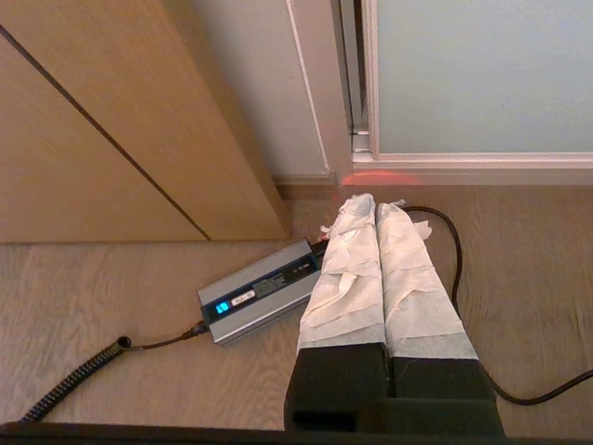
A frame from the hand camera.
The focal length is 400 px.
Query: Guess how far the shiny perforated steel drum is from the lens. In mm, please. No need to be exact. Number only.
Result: Not in the image.
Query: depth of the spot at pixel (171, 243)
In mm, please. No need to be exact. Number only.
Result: 827
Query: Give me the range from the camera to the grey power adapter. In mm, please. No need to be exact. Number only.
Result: 696
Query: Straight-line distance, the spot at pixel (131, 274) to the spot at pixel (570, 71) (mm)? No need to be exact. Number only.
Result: 819
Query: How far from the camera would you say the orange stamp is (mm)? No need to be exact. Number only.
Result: Orange stamp not found.
